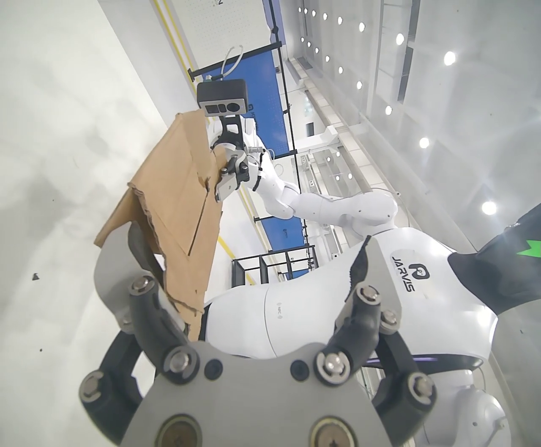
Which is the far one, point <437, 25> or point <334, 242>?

point <334, 242>

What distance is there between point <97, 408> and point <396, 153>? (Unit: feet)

18.9 feet

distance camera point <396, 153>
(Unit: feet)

14.8 feet

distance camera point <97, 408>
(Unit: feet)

0.2 feet

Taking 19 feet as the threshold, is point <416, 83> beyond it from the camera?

nope

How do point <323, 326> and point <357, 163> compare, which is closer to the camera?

point <323, 326>

